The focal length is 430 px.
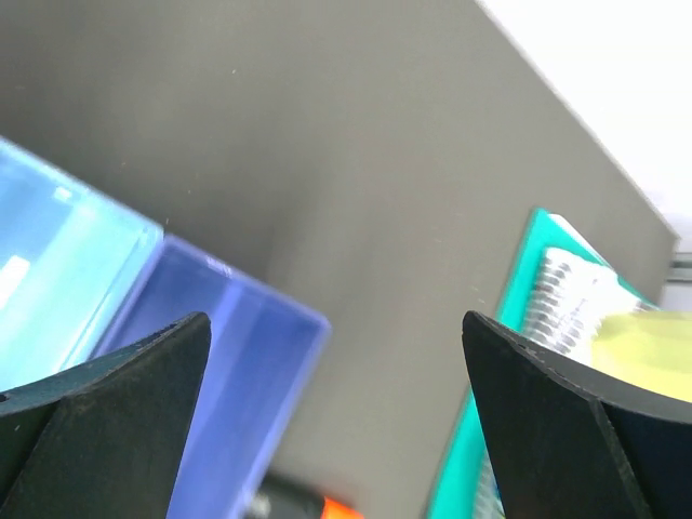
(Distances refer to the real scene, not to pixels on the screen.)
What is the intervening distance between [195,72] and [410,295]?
18.5 centimetres

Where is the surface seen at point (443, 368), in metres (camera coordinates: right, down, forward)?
(0.070, 0.075, 0.303)

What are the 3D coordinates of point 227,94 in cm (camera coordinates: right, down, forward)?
(-6.3, -9.0, 22.6)

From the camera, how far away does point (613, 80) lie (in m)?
0.327

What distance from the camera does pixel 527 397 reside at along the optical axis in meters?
0.098

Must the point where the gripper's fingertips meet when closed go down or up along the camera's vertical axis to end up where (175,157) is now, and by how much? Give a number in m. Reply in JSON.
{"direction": "up", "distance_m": 0.074}

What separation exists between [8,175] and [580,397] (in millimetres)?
224

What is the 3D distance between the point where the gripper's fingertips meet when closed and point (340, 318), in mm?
114

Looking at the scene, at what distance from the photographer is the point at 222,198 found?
8.89 inches

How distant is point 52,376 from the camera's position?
0.089 m

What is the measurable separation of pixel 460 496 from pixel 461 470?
18 mm

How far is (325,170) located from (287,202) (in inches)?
1.28

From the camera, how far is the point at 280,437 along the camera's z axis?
0.244 meters

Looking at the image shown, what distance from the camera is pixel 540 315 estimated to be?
0.332 meters

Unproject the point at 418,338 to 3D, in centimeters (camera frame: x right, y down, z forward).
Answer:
(5.0, 5.2, 29.2)

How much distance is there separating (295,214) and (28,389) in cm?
17.6

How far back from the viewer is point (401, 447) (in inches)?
11.28

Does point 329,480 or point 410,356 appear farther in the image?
point 410,356

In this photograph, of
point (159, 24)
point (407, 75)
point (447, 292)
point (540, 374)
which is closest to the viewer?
point (540, 374)

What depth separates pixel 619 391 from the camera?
0.080 meters

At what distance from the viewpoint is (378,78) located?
272 mm

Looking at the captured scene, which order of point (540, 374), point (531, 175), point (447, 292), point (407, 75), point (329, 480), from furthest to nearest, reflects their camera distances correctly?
point (531, 175)
point (447, 292)
point (407, 75)
point (329, 480)
point (540, 374)

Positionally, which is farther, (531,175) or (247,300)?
(531,175)

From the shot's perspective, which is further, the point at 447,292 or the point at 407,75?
the point at 447,292

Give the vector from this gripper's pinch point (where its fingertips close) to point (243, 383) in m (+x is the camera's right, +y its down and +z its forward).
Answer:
(-0.045, 0.038, 0.055)

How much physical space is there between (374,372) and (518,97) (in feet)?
0.795

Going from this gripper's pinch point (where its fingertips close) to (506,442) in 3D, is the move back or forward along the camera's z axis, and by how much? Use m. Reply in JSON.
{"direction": "back", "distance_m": 0.039}
